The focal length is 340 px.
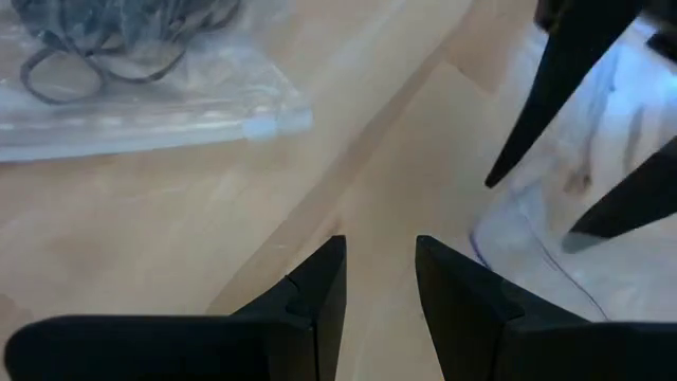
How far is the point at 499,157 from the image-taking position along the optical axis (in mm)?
148

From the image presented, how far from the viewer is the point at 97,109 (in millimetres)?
150

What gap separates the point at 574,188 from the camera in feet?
0.739

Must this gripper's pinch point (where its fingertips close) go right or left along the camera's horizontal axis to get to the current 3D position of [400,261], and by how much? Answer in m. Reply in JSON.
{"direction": "right", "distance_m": 0.019}

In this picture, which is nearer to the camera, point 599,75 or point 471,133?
point 471,133

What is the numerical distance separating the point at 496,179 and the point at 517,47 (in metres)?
0.171

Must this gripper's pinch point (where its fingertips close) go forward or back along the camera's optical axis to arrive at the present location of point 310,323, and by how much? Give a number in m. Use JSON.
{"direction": "back", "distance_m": 0.048}

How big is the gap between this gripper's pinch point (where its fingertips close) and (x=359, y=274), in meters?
0.056

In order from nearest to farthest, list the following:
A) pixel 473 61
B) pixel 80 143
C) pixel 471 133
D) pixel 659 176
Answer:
pixel 659 176 < pixel 80 143 < pixel 471 133 < pixel 473 61

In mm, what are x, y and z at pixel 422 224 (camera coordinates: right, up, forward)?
(43, -16, 182)

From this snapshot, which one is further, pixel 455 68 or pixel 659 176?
pixel 455 68

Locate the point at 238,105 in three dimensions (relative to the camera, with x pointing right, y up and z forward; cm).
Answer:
(-4.7, 4.1, 15.6)

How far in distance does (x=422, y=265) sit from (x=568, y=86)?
9.3 cm

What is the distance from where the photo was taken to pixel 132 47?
0.534 ft

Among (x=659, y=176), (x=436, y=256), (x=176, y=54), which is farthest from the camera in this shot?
(x=176, y=54)

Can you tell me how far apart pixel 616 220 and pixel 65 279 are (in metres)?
0.212

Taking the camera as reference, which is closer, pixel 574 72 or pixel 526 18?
pixel 574 72

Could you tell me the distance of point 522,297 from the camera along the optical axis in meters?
0.065

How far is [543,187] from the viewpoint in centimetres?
21.7

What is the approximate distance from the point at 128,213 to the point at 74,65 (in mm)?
75

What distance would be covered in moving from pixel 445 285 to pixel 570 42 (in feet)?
0.337

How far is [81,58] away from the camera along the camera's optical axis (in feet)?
0.514

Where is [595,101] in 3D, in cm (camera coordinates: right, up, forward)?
(20.1, 7.3, 26.8)

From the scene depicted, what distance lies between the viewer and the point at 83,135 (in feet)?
0.474

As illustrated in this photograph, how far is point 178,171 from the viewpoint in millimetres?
156

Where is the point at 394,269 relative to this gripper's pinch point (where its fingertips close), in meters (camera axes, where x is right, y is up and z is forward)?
(0.016, -0.018, 0.059)

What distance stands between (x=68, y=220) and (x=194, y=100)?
2.81 inches
